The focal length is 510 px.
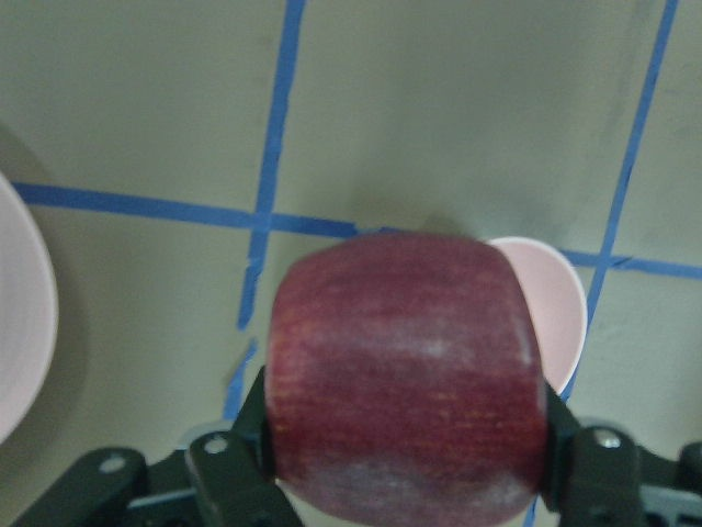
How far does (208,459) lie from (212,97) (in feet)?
0.684

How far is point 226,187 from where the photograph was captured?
0.275m

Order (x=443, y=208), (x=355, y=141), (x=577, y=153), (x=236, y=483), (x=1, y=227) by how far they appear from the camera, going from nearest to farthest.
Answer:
(x=236, y=483) < (x=1, y=227) < (x=355, y=141) < (x=443, y=208) < (x=577, y=153)

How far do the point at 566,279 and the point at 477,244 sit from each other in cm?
18.0

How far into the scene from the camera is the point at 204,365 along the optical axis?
29.4 cm

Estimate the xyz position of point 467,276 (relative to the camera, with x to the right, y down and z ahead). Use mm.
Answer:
(26, 4, 124)

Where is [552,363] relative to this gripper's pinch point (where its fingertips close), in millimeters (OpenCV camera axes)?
(107, 25, 158)

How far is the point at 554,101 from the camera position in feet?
1.064

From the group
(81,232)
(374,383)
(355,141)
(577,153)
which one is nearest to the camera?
(374,383)

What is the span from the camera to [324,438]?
0.116m

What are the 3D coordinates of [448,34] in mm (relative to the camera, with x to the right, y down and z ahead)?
(50, -130, 293)

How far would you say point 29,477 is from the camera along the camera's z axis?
0.277m

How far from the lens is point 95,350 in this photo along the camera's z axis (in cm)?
27.3

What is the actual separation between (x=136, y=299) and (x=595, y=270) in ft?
0.990

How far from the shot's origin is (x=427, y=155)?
306 mm

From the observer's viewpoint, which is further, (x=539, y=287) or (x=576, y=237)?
(x=576, y=237)

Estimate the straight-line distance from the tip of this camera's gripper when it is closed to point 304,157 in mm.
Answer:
163

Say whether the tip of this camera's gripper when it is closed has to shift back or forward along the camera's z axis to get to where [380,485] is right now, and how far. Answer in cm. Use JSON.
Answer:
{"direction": "back", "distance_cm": 4.2}

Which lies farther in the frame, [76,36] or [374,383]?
[76,36]

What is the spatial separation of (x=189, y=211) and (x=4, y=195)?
8.1cm

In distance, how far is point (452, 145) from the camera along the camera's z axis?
1.016 ft

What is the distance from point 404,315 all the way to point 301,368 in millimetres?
27

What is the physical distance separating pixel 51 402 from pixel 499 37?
0.324 meters

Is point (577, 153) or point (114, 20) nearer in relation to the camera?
point (114, 20)

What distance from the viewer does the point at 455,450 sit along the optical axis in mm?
114

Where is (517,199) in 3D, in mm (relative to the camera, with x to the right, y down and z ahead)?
(102, -40, 332)

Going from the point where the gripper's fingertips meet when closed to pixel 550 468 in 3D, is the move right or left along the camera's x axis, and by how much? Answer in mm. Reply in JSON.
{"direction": "right", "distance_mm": 32}
